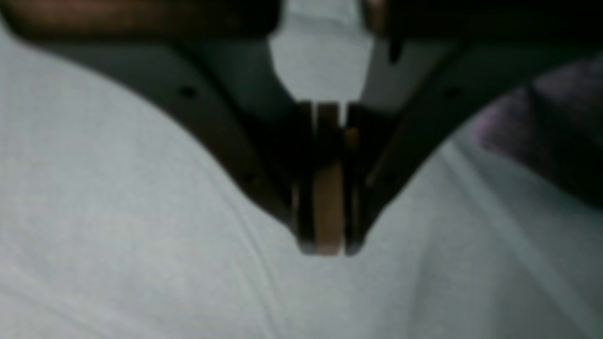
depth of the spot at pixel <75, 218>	29 cm.
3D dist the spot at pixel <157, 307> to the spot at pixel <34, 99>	18 cm.
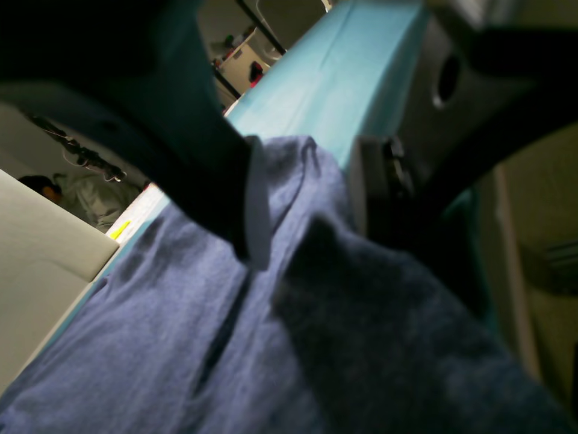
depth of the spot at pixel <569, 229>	71 cm.
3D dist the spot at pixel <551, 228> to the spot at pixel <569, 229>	4 cm.
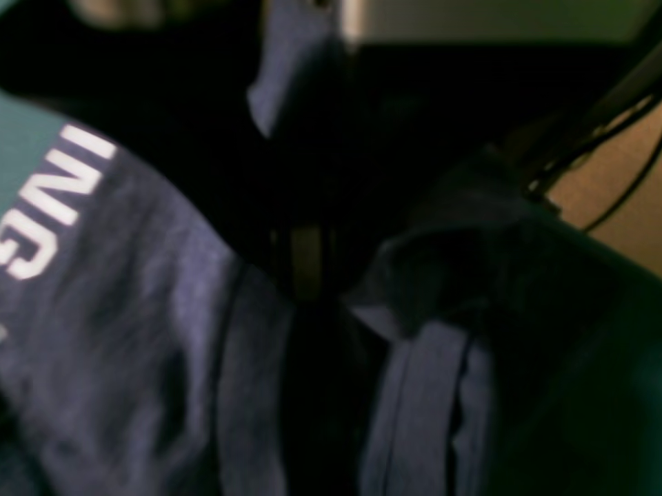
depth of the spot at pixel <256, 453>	11 cm.
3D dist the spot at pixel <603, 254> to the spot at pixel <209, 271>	15 cm.
